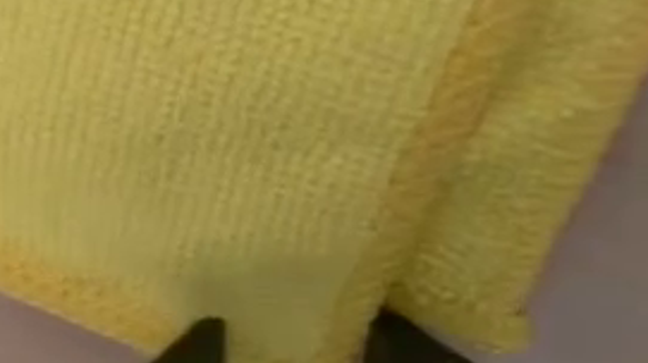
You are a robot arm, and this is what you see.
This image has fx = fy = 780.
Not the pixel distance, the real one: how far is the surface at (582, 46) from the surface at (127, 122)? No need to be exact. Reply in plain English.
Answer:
Going straight from the surface at (582, 46) to the surface at (127, 122) covers 5 centimeters.
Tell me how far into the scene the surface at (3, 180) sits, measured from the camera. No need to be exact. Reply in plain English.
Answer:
The picture puts the surface at (3, 180) at a depth of 10 centimeters.
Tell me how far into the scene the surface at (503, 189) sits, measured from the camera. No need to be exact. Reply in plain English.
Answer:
The picture puts the surface at (503, 189) at a depth of 9 centimeters.
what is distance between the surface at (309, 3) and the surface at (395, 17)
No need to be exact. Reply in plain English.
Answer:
The 3D distance between the surface at (309, 3) and the surface at (395, 17) comes to 1 centimeter.
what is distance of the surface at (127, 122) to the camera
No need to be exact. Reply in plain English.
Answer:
From the look of it, the surface at (127, 122) is 9 centimeters from the camera.
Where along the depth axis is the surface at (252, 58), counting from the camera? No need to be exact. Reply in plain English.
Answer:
The camera is separated from the surface at (252, 58) by 9 centimeters.
